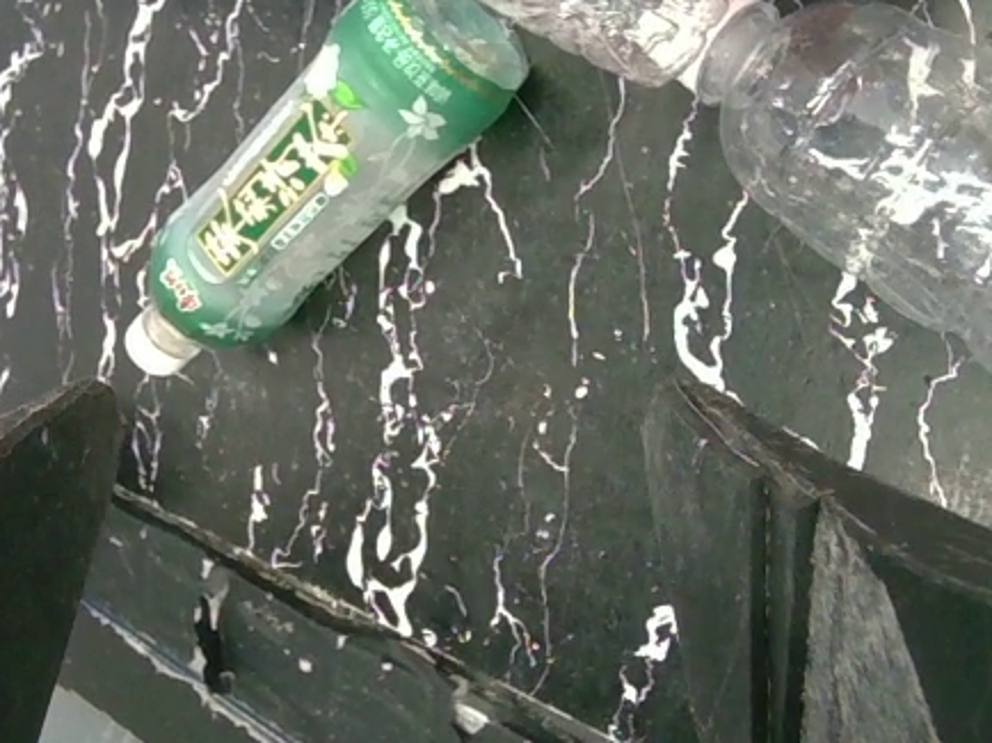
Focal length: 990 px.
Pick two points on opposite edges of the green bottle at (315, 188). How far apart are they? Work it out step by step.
Actual span ≈ 5.8 cm
Edges: (255, 128), (365, 238)
Apparent span = √((365 - 255)² + (238 - 128)²) = 156 px
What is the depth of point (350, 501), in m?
0.428
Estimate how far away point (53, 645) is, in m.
0.125
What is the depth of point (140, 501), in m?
0.528
